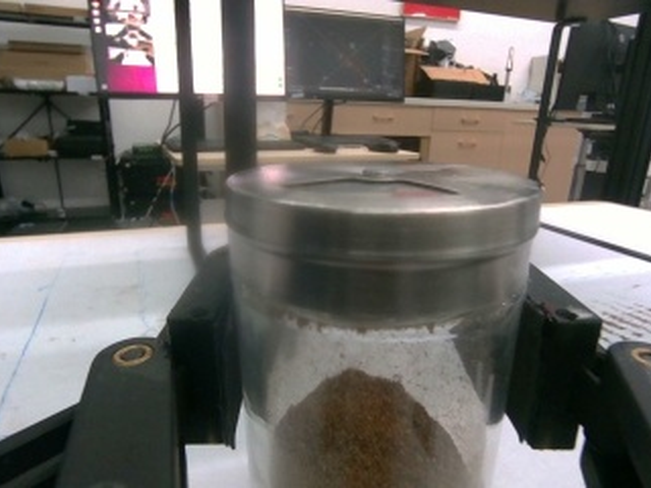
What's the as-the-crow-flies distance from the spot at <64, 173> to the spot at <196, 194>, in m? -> It's about 2.920 metres.
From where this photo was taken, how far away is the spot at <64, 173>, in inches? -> 109.5 inches, roughly.
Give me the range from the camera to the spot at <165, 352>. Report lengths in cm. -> Maybe 7.1 centimetres.
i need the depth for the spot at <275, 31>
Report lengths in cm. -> It's about 148.4 centimetres away.
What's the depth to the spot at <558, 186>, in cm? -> It's 221.9 centimetres away.
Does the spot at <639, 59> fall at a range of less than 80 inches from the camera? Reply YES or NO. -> YES
